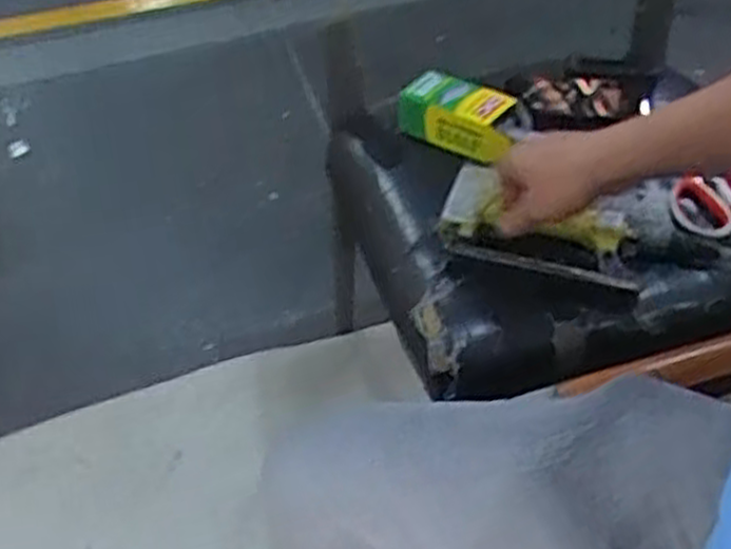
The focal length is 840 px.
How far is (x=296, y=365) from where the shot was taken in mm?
1301

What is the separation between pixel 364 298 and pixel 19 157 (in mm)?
1095

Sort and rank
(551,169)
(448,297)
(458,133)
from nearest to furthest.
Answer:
(551,169), (448,297), (458,133)

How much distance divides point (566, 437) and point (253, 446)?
0.763 metres

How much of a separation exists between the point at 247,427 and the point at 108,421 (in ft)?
0.682

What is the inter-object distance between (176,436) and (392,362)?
1.119 ft

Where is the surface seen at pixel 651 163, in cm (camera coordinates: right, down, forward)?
(21.0, -8.2, 62.5)

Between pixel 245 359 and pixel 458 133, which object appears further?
pixel 245 359

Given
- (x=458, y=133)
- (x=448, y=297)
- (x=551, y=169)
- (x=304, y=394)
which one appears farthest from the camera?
(x=304, y=394)

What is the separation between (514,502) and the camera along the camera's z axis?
0.518 meters

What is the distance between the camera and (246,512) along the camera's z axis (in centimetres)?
113.3

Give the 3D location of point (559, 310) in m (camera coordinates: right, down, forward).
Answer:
(0.176, 0.033, 0.769)

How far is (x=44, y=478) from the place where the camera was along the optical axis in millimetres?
1180

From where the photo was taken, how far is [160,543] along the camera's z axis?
1123mm

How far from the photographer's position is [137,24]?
218.5 cm

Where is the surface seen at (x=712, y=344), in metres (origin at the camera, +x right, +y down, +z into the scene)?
(0.264, 0.053, 0.649)

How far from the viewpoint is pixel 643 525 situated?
19.00 inches

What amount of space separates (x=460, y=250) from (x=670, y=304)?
7.83 inches

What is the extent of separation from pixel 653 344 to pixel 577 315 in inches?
3.18

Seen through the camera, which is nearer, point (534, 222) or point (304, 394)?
point (534, 222)

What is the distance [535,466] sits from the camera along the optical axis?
0.523 metres

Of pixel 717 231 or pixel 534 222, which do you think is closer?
pixel 534 222

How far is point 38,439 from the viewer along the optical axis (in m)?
1.213
